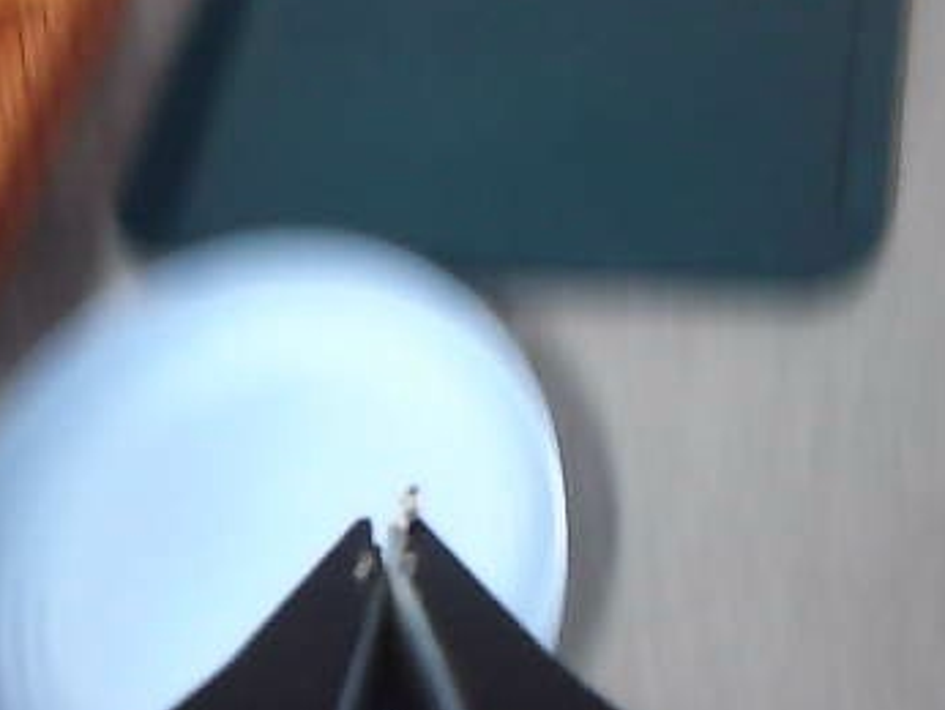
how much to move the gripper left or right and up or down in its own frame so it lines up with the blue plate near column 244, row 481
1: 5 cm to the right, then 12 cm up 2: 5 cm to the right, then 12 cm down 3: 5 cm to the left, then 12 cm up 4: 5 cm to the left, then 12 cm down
4

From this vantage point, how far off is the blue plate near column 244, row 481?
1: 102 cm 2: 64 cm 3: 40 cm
3

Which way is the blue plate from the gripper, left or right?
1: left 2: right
1

